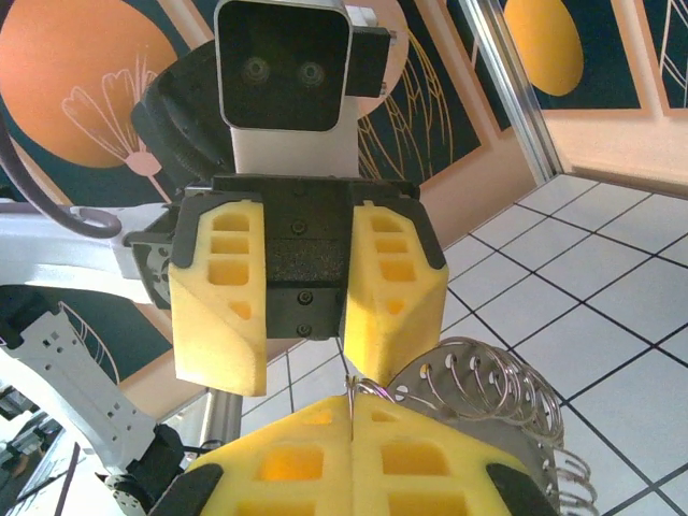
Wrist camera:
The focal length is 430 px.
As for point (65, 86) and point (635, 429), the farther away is point (65, 86).
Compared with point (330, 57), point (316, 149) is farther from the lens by 2.3 cm.
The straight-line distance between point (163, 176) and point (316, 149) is 62.6 cm.
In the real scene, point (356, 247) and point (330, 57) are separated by 6.7 cm, point to point.
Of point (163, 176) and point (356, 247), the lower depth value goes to point (356, 247).
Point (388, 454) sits 6.9 cm from the camera.
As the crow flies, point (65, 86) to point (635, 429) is 84.0 cm.
